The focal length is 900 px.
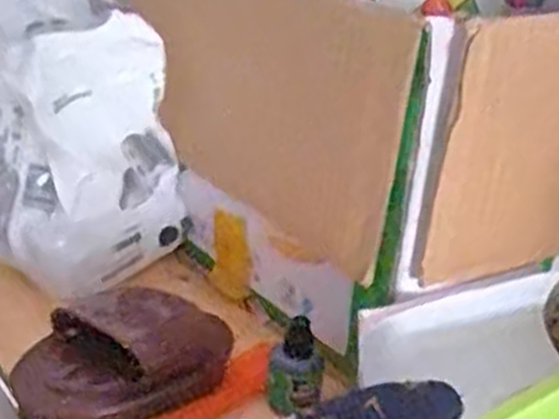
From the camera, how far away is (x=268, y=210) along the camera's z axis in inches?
22.70

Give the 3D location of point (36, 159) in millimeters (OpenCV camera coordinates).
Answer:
(-157, -32, 575)

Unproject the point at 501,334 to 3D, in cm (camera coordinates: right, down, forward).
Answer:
(13.0, 7.4, 53.2)

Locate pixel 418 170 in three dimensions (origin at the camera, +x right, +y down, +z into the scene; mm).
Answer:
(70, -20, 464)

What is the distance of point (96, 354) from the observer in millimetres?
492

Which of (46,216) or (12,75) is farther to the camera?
(46,216)

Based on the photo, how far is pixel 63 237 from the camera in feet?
1.957

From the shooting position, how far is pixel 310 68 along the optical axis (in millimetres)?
524

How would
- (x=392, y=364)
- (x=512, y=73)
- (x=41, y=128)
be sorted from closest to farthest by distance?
1. (x=512, y=73)
2. (x=392, y=364)
3. (x=41, y=128)

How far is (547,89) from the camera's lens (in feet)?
1.542

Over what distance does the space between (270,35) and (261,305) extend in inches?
7.22

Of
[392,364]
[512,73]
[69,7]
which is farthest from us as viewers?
[69,7]

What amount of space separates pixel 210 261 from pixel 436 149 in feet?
0.766

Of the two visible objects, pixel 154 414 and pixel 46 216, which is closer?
pixel 154 414

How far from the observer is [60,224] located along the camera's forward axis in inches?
23.25

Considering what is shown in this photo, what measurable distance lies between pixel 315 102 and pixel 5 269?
0.266 meters

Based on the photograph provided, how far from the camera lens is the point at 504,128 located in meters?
0.463

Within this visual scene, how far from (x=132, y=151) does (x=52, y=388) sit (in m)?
0.180

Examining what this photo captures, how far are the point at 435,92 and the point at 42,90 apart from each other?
239mm

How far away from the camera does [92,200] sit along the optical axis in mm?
589

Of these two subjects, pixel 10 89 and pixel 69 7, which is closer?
pixel 10 89

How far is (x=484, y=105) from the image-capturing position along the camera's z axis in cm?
44.6

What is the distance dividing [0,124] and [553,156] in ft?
1.134
